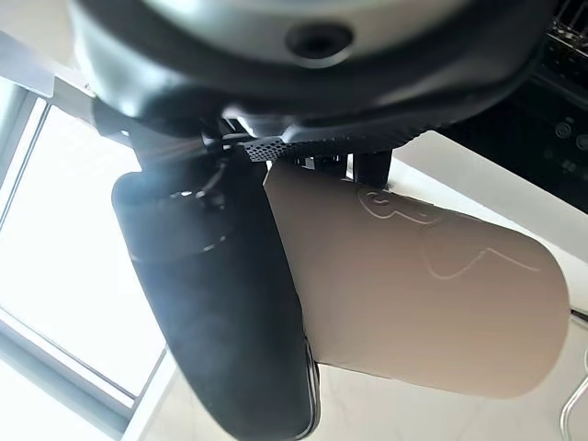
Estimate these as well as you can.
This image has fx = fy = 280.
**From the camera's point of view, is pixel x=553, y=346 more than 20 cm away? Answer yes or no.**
No

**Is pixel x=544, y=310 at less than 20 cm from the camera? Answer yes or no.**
Yes

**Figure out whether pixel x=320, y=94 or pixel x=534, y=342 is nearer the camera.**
Pixel x=320, y=94 is in front.

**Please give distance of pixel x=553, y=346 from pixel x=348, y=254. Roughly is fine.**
It comes to 8 cm.

